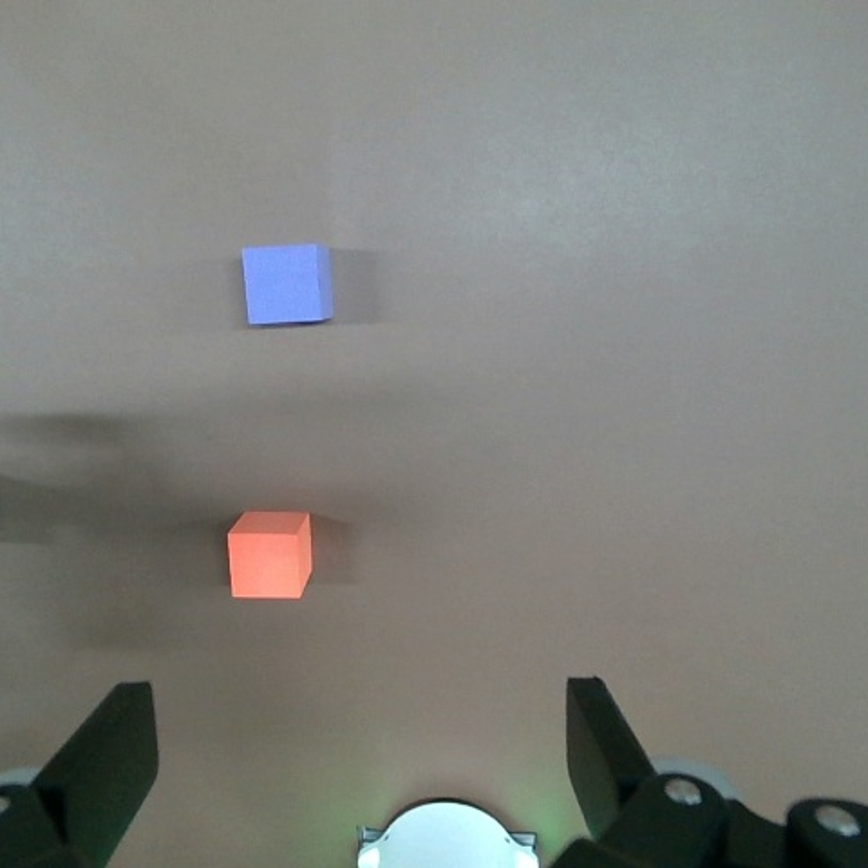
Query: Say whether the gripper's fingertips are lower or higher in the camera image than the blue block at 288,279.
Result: Lower.
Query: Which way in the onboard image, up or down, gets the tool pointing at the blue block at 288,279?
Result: Up.
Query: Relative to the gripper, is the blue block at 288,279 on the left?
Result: Yes.
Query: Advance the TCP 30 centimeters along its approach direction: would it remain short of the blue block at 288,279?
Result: Yes.
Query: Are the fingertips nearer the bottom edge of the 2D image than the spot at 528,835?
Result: No.
